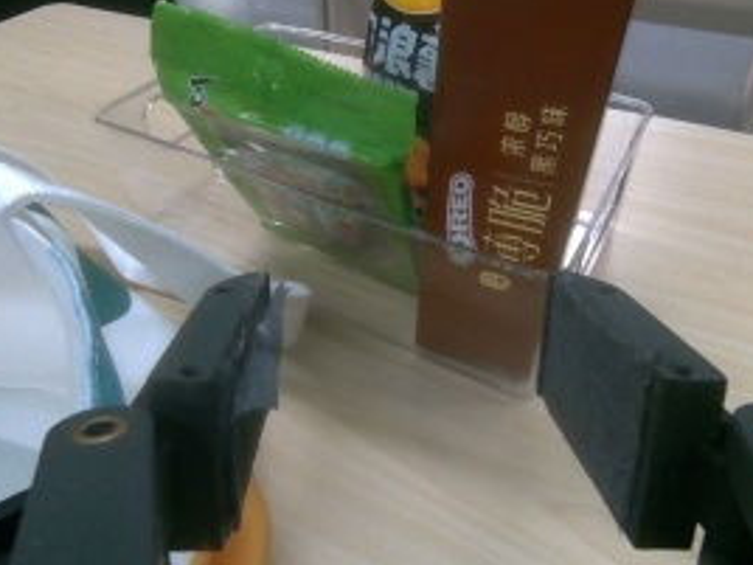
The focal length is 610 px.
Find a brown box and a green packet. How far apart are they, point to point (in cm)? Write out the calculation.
Brown box: pixel (538, 1), depth ~ 16.9 cm
Green packet: pixel (302, 127), depth ~ 21.6 cm
Gap across the image ~ 7.4 cm
Depth gap = 21.6 - 16.9 = 4.7 cm
Total distance = sqrt(gap across the image**2 + depth gap**2) = sqrt(7.4**2 + 4.7**2) = 8.8 cm
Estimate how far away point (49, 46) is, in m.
0.597
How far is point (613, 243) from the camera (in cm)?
35.6
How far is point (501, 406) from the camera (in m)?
0.274
